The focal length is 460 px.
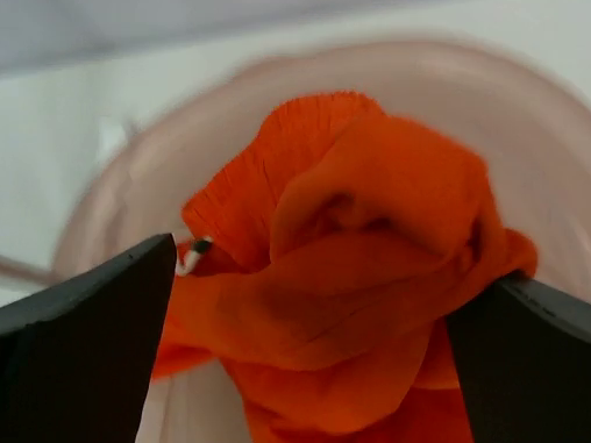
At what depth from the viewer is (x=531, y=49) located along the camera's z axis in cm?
47.3

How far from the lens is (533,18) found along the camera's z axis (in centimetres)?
48.6

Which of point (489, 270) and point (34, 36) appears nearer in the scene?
point (489, 270)

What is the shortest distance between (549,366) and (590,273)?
0.29 m

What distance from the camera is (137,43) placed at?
1.774 ft

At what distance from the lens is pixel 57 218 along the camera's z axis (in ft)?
1.61

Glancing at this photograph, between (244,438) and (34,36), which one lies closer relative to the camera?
(244,438)

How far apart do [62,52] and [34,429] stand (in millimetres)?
576

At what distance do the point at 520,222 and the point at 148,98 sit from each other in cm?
41.7

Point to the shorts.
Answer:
[356, 261]

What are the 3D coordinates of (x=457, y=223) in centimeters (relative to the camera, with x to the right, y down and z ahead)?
(4.4, 0.1, 12.1)

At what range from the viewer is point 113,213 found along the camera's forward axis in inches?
14.57

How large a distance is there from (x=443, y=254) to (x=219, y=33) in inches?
19.07

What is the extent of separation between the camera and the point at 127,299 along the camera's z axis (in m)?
0.12

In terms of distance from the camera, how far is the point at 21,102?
0.57 m

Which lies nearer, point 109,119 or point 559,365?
point 559,365

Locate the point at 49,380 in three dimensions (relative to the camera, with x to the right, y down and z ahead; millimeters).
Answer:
(-47, 31, 87)

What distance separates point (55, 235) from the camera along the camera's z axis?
48.2 cm
